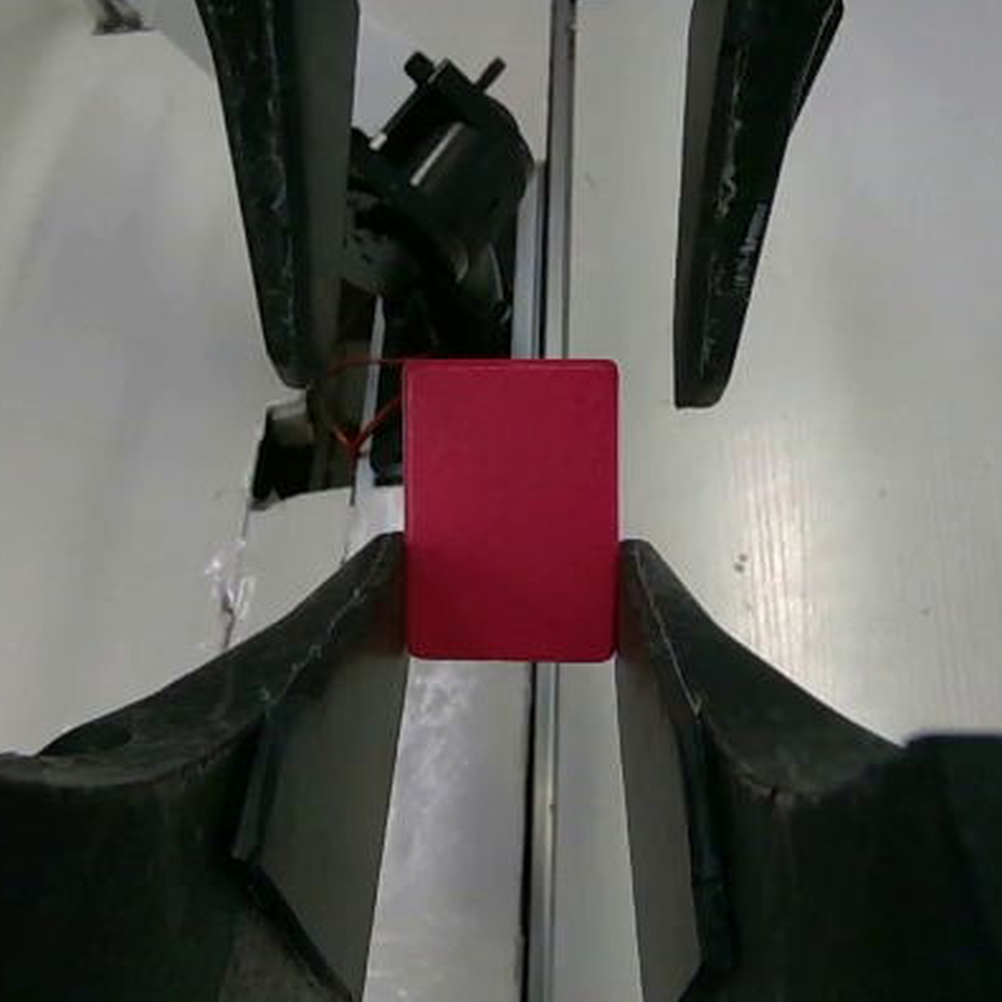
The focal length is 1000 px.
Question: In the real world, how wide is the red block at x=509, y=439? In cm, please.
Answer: 2.9

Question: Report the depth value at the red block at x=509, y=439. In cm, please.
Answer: 13.7

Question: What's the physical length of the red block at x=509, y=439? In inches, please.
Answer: 1.6

